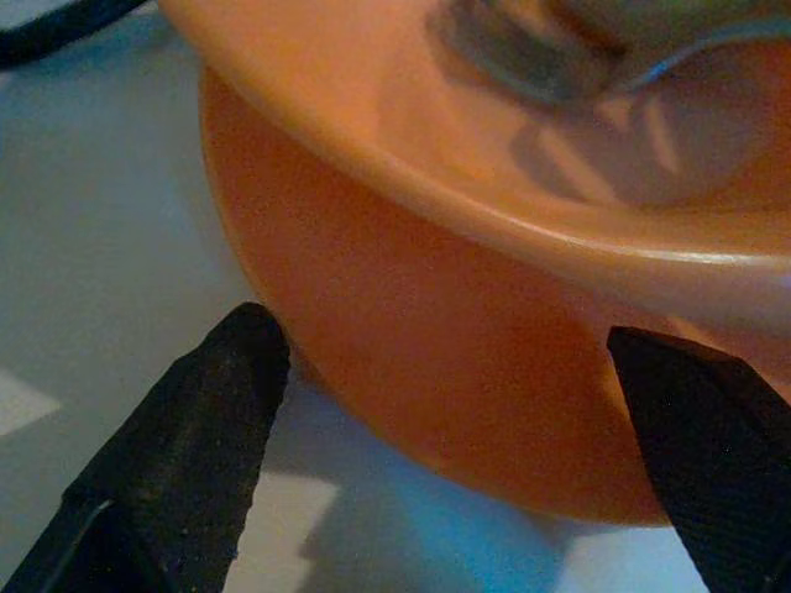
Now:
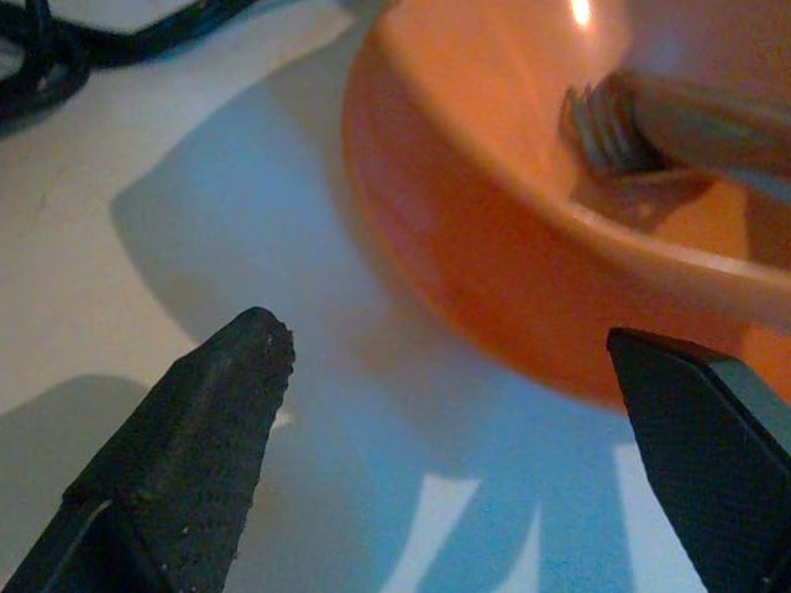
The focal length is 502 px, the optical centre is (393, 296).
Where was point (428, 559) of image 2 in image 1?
out of view
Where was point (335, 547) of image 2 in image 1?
out of view
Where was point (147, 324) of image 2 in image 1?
out of view
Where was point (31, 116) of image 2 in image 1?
out of view
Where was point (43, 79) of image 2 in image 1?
out of view
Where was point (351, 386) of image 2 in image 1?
hidden
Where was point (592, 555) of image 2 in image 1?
out of view
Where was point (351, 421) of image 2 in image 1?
hidden
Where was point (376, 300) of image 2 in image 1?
hidden
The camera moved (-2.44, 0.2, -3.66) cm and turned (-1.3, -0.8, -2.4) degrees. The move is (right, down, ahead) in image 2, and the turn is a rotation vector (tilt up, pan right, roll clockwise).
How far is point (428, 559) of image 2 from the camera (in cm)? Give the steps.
Match in image 1: out of view, so can't triangulate
Depth ≈ 11.5 cm
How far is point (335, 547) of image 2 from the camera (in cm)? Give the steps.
Match in image 1: out of view, so can't triangulate
Depth ≈ 11.5 cm
